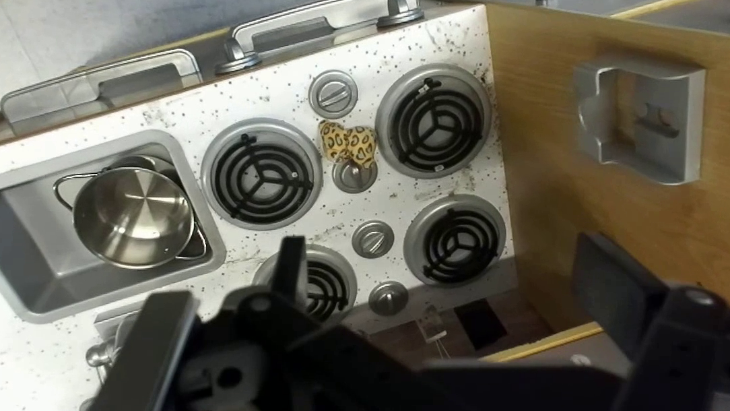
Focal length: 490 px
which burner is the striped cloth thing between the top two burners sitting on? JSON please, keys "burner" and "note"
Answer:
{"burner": null, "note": "it's leopard-spotted, not striped, and it lies between the two burners by a knob"}
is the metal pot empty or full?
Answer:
looks empty
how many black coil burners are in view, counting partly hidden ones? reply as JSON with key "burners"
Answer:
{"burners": 4}
Let me know whether the silver pot at pixel column 131, row 219 is farther from the camera than 10 inches.
Answer:
Yes
